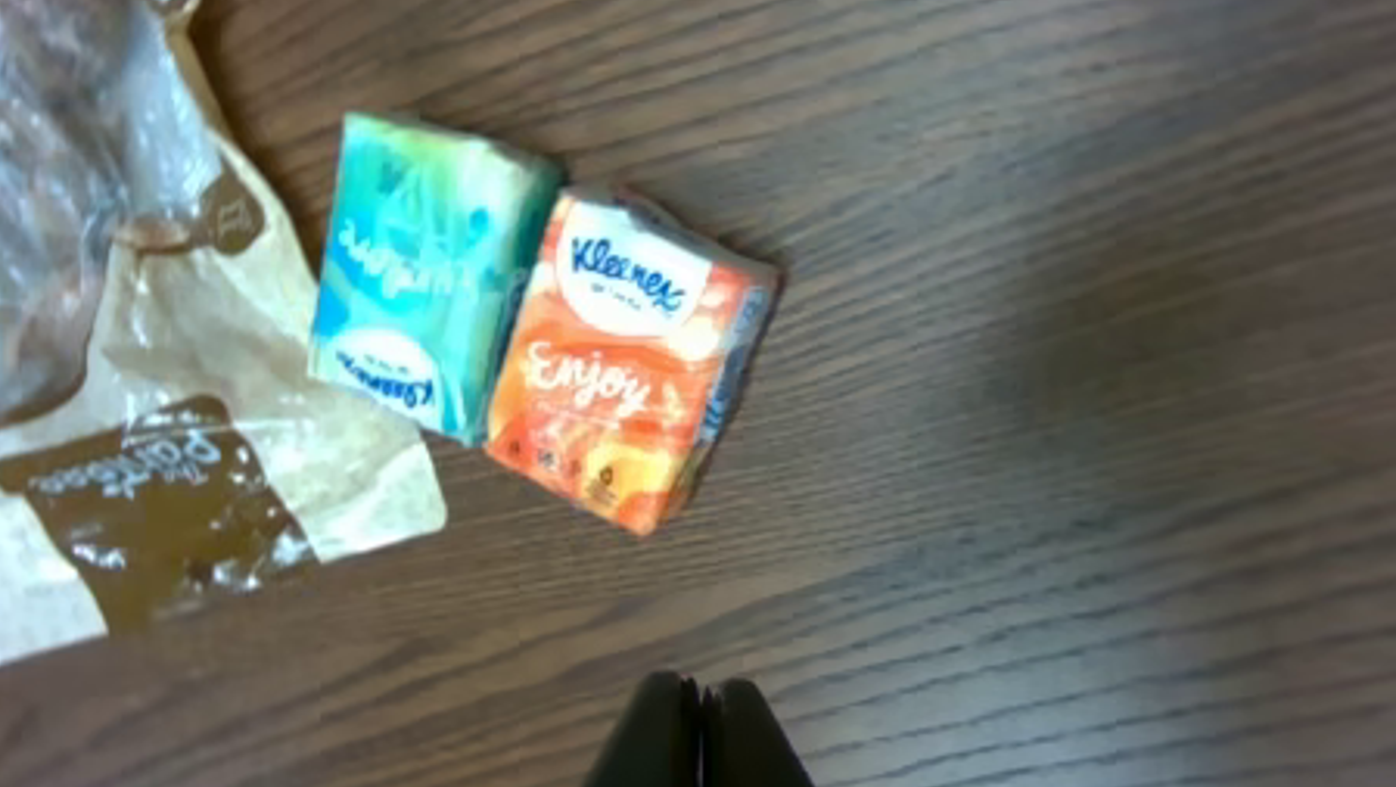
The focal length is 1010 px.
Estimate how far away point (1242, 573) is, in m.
0.24
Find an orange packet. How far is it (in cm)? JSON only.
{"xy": [645, 309], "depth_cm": 23.4}
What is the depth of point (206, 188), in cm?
29.0
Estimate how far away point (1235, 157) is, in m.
0.22
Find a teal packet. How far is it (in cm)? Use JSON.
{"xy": [446, 200], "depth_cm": 24.7}
